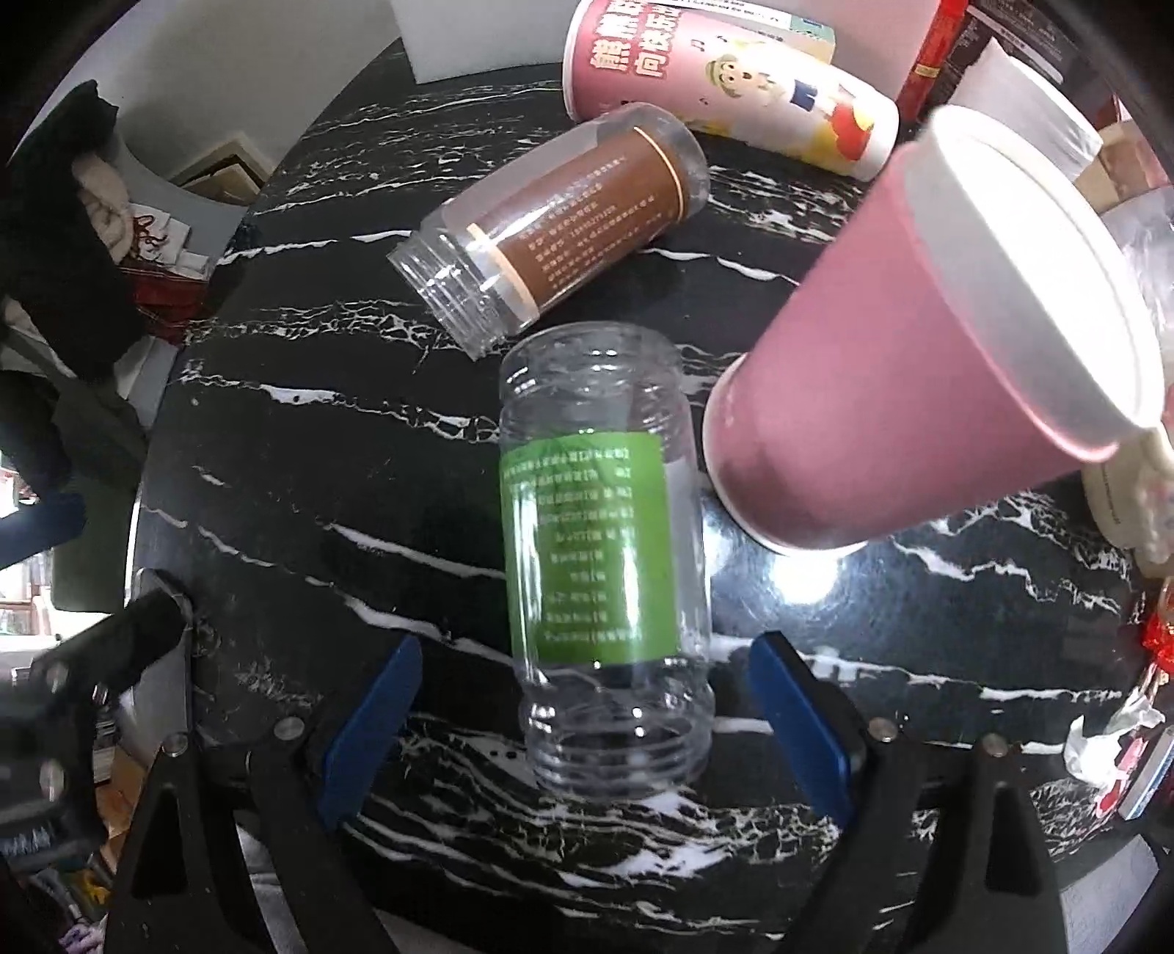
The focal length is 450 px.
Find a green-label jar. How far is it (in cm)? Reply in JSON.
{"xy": [602, 558], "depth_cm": 10.6}
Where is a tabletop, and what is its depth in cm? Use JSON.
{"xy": [309, 470], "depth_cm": 18.3}
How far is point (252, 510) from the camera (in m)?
0.18
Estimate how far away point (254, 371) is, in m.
0.20
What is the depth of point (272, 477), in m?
0.18
